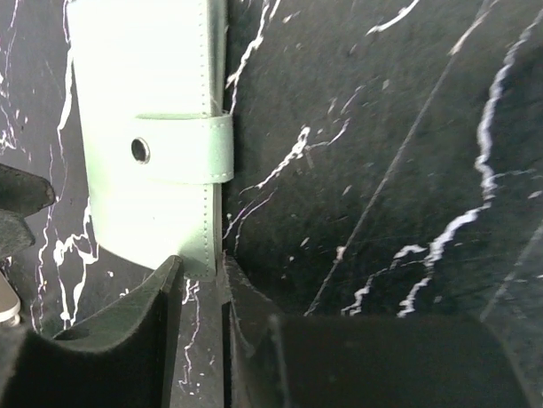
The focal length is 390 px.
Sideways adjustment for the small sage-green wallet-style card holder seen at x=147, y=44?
Roughly 1.6 cm left.
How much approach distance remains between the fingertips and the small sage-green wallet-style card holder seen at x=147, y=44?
About 4.7 cm.
